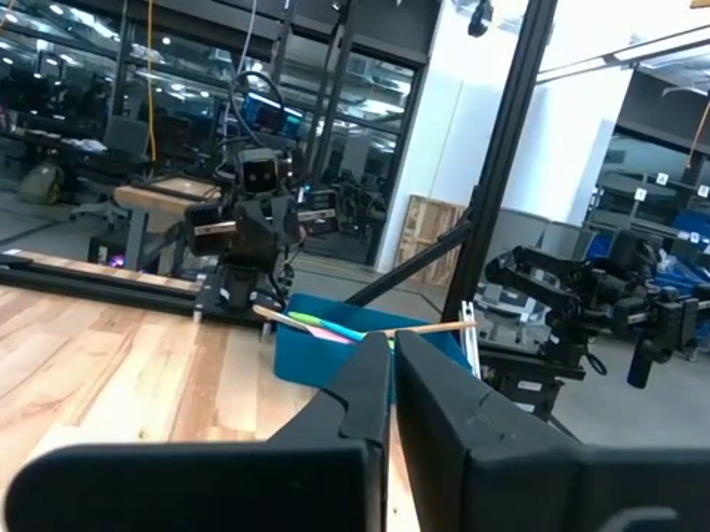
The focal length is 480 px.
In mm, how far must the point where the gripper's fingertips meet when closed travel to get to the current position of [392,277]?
679

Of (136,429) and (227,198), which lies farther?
(227,198)

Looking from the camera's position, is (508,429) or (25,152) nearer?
(508,429)

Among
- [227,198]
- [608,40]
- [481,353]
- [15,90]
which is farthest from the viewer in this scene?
[15,90]

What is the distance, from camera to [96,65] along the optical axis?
4.392m

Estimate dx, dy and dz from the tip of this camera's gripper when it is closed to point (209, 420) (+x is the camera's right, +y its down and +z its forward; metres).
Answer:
(-0.154, 0.133, 0.361)

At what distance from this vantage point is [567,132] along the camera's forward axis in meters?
4.314

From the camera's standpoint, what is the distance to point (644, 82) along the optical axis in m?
4.855

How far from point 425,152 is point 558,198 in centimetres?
139.1

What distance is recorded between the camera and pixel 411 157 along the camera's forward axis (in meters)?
4.979

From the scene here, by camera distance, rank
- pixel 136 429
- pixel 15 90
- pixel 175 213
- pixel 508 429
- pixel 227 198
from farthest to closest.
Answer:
1. pixel 15 90
2. pixel 175 213
3. pixel 227 198
4. pixel 136 429
5. pixel 508 429

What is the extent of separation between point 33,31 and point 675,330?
5.364 metres

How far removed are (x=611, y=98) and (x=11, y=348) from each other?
4.839 m

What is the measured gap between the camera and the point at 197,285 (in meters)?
0.871

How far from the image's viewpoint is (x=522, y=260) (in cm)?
103.7

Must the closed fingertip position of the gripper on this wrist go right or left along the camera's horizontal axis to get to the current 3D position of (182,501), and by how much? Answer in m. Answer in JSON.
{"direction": "left", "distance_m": 0.023}

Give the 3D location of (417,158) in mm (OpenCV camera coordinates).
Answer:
(651, -1107, 4976)

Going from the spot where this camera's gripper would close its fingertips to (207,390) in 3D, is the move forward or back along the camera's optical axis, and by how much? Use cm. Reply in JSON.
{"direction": "forward", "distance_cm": 41.5}

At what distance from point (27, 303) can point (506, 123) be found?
740mm

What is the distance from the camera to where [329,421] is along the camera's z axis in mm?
64

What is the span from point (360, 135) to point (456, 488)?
5164mm

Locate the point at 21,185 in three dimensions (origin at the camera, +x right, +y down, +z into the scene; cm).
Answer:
(-325.9, -78.6, 462.9)

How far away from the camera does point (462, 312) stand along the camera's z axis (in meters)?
0.805

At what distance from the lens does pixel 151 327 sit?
65.4cm

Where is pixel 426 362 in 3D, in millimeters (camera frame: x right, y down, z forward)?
(13, 18, 86)

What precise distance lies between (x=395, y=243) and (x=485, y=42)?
2225mm

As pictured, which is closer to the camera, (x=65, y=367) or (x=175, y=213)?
(x=65, y=367)
